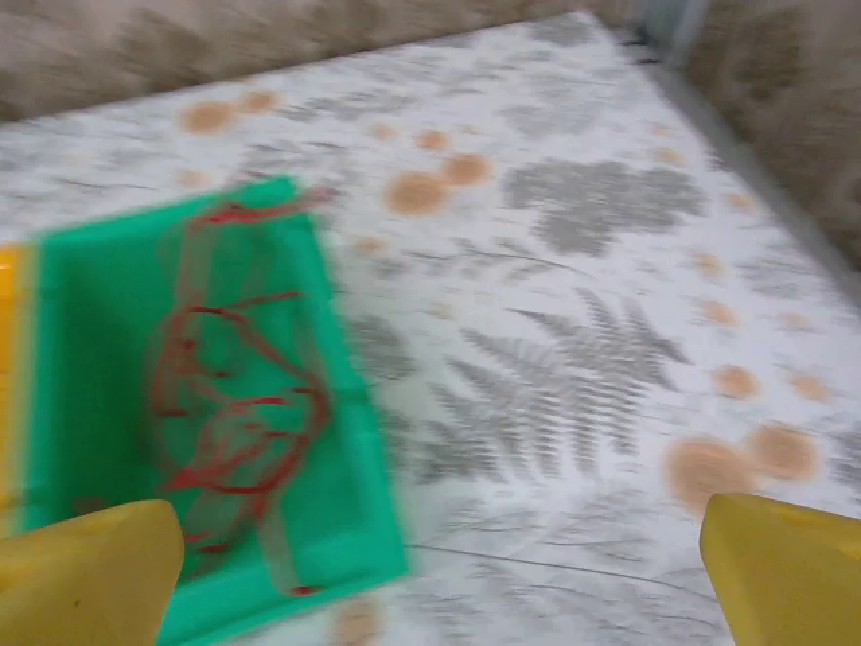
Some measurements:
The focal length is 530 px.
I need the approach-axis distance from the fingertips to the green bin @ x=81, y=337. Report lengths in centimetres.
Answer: The fingertips would come level with the green bin @ x=81, y=337 after a forward move of 13.8 centimetres.
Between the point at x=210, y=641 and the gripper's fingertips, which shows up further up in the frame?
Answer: The gripper's fingertips are further up in the frame.
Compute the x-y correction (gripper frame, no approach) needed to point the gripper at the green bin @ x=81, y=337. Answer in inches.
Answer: The alignment correction needed for the green bin @ x=81, y=337 in the gripper frame is 6.2 inches to the left and 1.2 inches down.
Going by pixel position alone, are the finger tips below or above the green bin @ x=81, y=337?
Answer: The finger tips appear below the green bin @ x=81, y=337 in the picture.
